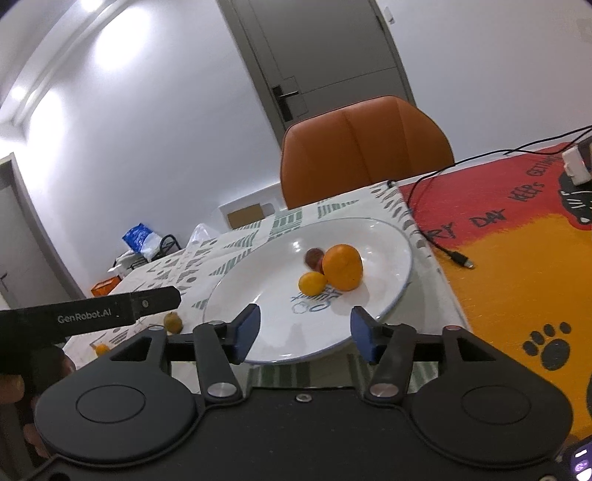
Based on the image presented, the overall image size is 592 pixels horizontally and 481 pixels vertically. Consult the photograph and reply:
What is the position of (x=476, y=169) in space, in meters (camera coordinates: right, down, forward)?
(0.302, -0.132, 0.403)

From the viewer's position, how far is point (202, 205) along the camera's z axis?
1769mm

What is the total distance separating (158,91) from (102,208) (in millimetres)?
1057

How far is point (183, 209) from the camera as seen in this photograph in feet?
5.86

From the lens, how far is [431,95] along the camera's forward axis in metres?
1.14

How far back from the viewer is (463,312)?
177 mm

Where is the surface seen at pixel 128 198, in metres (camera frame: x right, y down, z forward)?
(-1.321, -0.346, 1.757)

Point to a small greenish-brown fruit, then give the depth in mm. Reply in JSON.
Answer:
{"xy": [173, 322], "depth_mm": 294}

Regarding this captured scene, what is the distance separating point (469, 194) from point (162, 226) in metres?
1.98

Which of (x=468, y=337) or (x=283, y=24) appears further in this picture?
(x=283, y=24)

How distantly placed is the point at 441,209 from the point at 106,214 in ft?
7.63

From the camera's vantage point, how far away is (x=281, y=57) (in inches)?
52.15

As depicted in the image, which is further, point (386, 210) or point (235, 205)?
point (235, 205)

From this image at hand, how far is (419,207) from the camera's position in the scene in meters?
0.36

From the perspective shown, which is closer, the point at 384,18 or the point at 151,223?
the point at 384,18

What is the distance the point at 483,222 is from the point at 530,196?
99 mm

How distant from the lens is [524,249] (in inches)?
8.16

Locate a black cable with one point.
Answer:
(458, 258)

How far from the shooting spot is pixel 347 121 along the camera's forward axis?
71.0 centimetres
